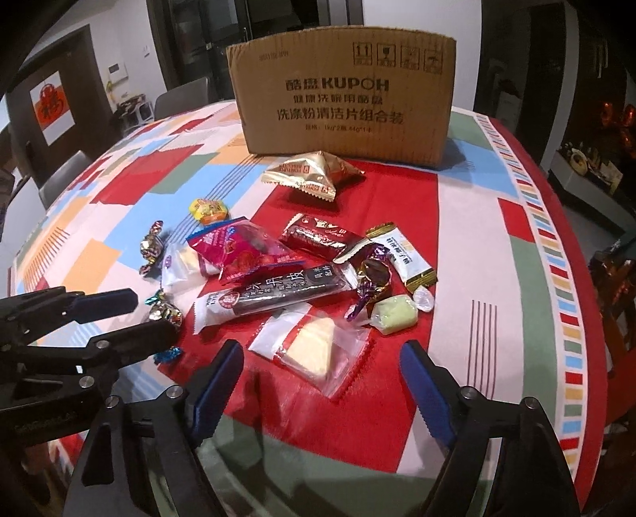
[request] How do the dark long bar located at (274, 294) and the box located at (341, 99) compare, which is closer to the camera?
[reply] Closer: the dark long bar
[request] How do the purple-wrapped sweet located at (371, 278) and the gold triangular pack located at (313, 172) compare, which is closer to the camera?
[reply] Closer: the purple-wrapped sweet
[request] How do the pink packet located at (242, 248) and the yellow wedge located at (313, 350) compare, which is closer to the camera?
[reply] Closer: the yellow wedge
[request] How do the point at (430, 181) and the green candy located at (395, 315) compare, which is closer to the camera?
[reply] Closer: the green candy located at (395, 315)
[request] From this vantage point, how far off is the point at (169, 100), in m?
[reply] About 0.688 meters.
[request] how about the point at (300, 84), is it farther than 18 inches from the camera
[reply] no
